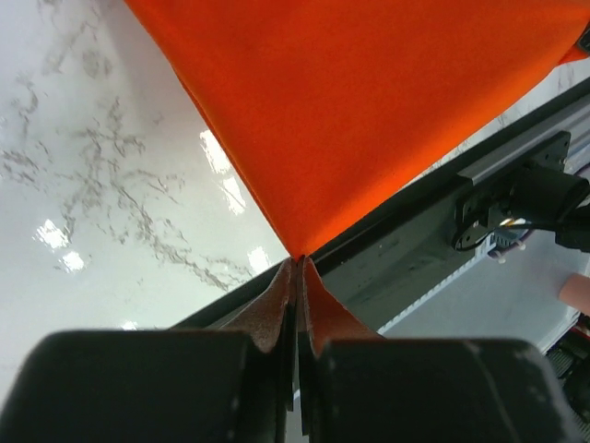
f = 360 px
What is the depth value of the spot at (x=53, y=223)?
A) 19.0 cm B) 37.4 cm C) 73.4 cm
A
distance camera the spot at (x=4, y=127)
A) 9.1 cm B) 16.4 cm
B
I want to know how far the spot at (x=554, y=384) is from the spot at (x=141, y=100).
A) 14.7 cm B) 20.6 cm
B
